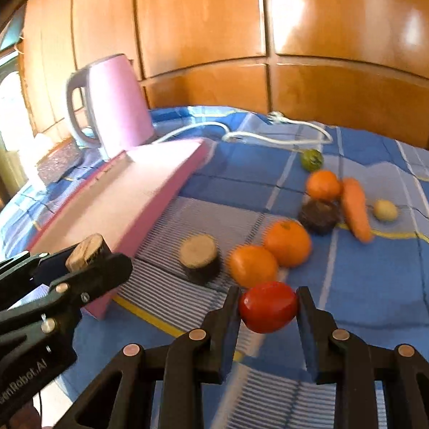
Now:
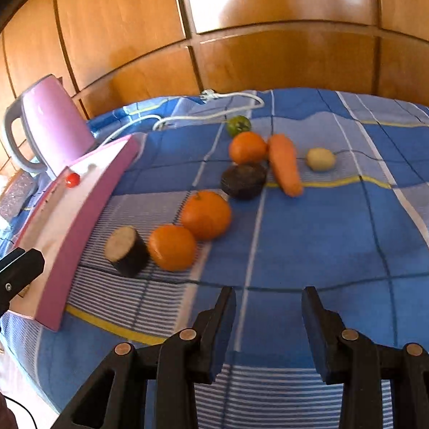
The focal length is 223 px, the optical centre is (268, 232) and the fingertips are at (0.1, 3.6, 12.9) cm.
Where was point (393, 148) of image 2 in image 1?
out of view
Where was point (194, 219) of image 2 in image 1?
[279, 246]
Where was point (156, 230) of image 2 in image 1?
[243, 248]
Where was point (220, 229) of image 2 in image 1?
[300, 260]
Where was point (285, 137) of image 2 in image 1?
[357, 183]
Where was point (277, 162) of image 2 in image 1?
[350, 206]
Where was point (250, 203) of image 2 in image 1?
[323, 239]
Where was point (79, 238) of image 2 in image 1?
[141, 231]
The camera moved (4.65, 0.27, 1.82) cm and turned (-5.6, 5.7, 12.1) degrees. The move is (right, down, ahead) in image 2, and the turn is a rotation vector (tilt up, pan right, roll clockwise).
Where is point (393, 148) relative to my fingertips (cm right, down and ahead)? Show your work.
In image 1: out of view, so can't triangulate
Estimated depth ~ 23.7 cm
Right of the camera ~ 16.0 cm
Down from the camera ~ -10.8 cm
Offset = (right, down, depth) - fingertips = (16.0, -10.8, 23.7) - (0.1, 3.6, 12.9) = (15.9, -14.4, 10.8) cm
Between the fingers? no
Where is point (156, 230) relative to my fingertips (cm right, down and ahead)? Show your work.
In image 1: (243, 248)
Lens distortion: too large to triangulate
Estimated depth ~ 14.5 cm
Right of the camera ~ -7.9 cm
Down from the camera ~ -0.2 cm
Offset = (right, down, depth) - fingertips = (-7.9, -0.2, 14.5) - (0.1, 3.6, 12.9) = (-8.0, -3.8, 1.6) cm
Between the fingers? no
